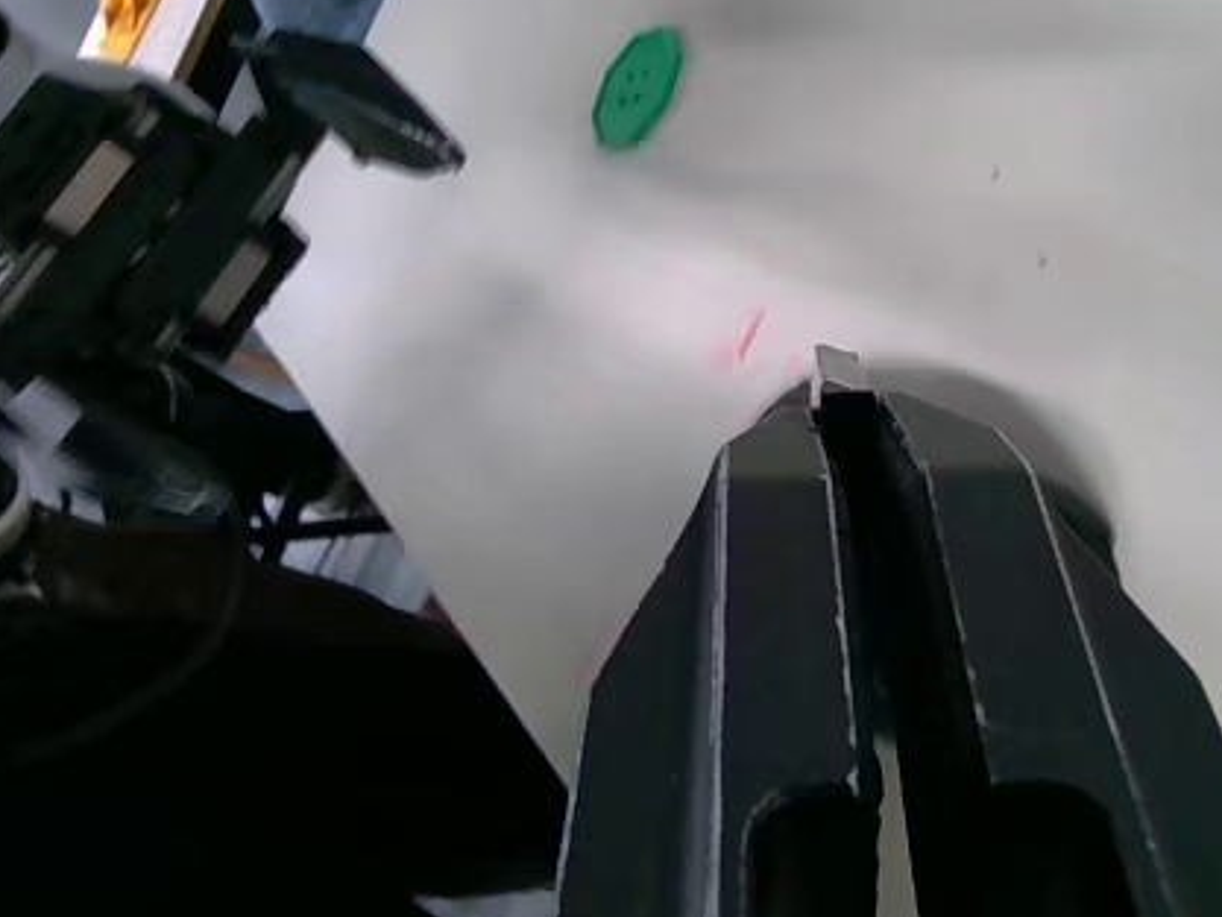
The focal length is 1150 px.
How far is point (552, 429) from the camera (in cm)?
37.7
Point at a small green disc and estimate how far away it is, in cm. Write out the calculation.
Pixel: (643, 89)
Endpoints: (601, 147), (672, 29)
Size in pixels = √((672 - 601)² + (147 - 29)²) = 138 px
Physical size ≈ 4.8 cm
Distance = focal length · physical size / size in pixels = 1150 · 4.8 / 138 = 40.0 cm
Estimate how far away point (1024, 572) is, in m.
0.069
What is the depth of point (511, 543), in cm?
37.4
